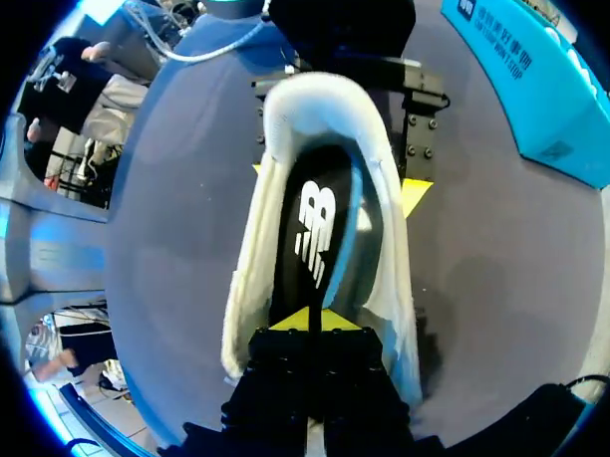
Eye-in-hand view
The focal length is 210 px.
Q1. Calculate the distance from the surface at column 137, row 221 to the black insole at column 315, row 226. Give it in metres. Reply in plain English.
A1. approx 0.282 m

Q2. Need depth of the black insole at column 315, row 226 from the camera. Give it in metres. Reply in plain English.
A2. 0.116 m, roughly.

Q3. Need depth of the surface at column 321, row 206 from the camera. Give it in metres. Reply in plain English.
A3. Around 0.115 m.

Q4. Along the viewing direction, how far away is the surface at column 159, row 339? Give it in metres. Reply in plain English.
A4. That's 0.206 m.

